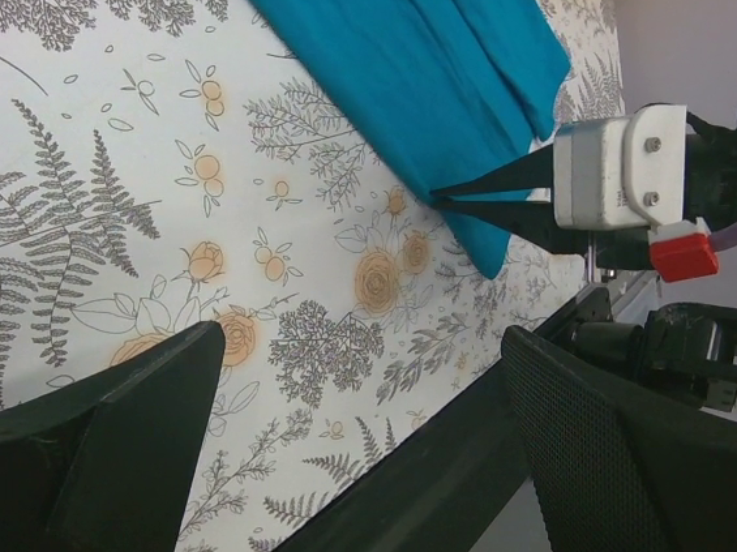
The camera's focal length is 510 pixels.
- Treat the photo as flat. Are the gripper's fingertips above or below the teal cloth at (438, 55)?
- The gripper's fingertips appear below the teal cloth at (438, 55) in the photo.
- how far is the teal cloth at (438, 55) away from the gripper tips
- My estimate: 27.4 centimetres.
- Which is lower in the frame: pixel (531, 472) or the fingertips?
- Pixel (531, 472) is lower in the frame.
